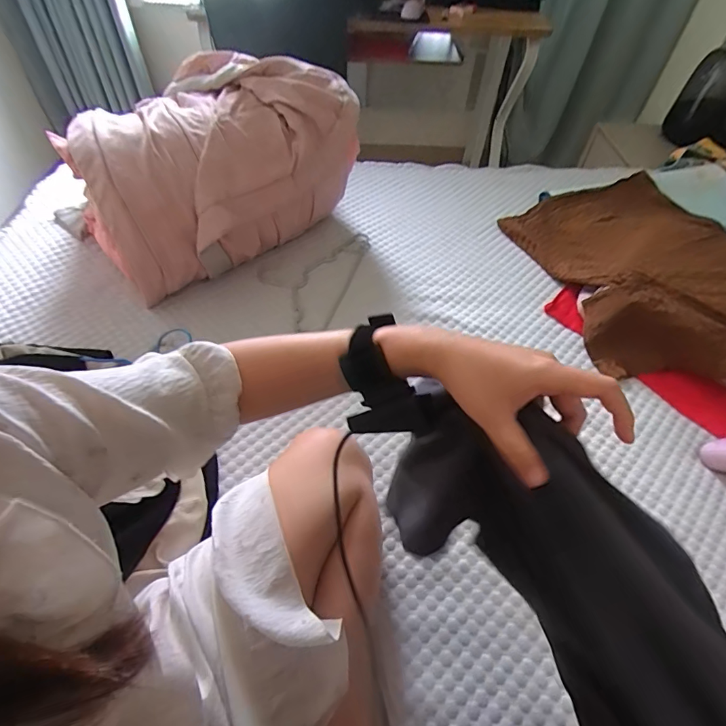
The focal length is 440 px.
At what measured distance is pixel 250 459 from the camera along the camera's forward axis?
2.228 ft

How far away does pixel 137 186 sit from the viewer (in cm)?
76.2

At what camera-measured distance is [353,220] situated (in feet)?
3.640

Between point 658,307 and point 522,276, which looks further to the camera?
point 522,276

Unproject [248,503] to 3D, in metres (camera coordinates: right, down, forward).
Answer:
(-0.136, 0.167, 0.526)

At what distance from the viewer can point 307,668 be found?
0.456 metres

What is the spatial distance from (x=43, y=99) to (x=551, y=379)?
7.002 ft

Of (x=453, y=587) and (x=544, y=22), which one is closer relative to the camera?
(x=453, y=587)

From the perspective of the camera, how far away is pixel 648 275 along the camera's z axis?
2.663 feet

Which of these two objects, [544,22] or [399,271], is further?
[544,22]

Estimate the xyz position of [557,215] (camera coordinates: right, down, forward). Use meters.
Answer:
(0.473, -0.359, 1.080)

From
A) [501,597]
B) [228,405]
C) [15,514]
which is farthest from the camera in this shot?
[501,597]

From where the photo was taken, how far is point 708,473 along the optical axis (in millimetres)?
693

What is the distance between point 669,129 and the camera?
149.6cm

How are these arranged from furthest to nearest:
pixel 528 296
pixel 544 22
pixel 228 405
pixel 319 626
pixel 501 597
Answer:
pixel 544 22, pixel 528 296, pixel 501 597, pixel 319 626, pixel 228 405

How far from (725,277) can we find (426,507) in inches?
31.16

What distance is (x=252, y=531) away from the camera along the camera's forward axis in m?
0.501

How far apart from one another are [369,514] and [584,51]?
7.156 ft

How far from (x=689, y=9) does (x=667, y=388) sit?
5.896ft

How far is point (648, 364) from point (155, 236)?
901 millimetres

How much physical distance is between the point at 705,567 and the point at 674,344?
1.149ft

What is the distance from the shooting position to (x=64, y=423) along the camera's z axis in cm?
25.7

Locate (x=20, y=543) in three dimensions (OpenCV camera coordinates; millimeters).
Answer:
(-160, 85, 208)
